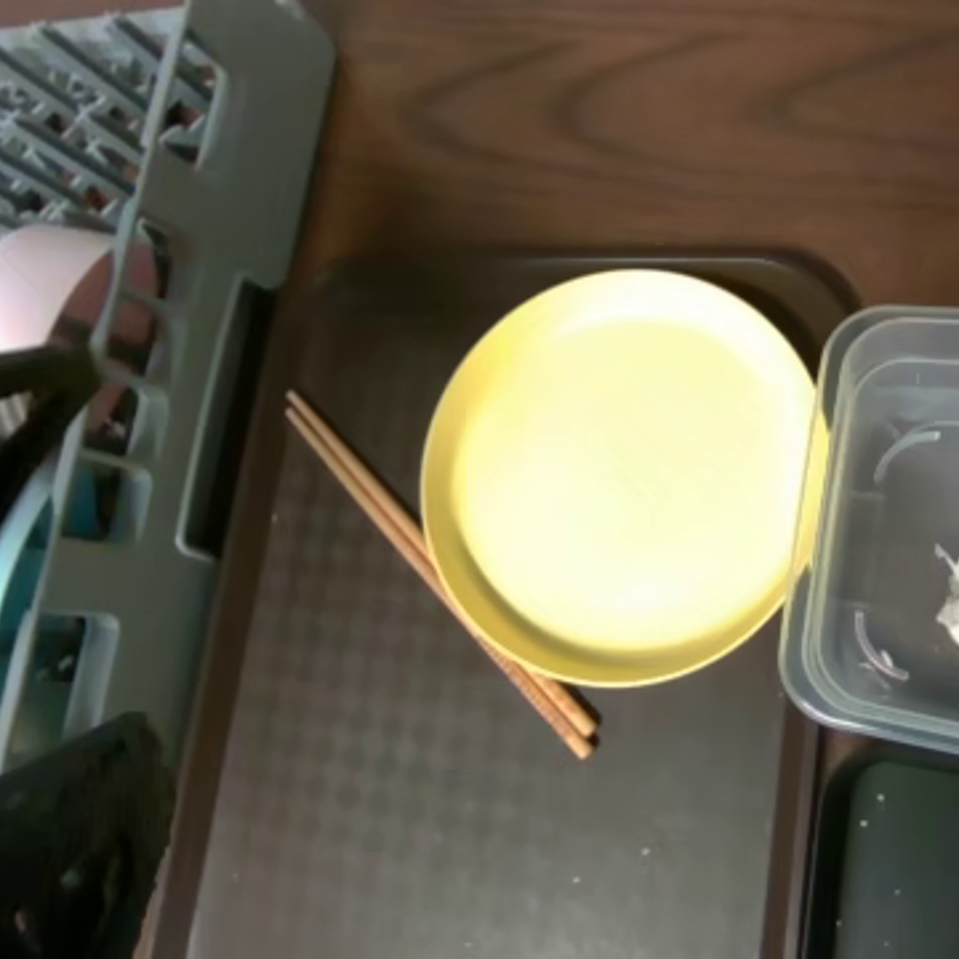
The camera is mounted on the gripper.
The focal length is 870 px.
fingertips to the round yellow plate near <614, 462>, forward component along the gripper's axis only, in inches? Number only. 11.6
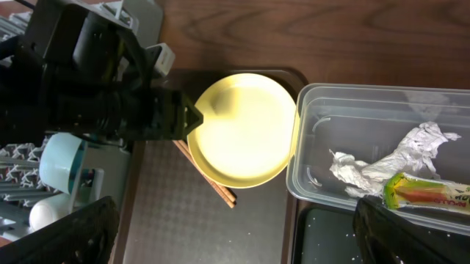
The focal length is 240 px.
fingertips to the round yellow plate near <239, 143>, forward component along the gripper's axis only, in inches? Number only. 11.0
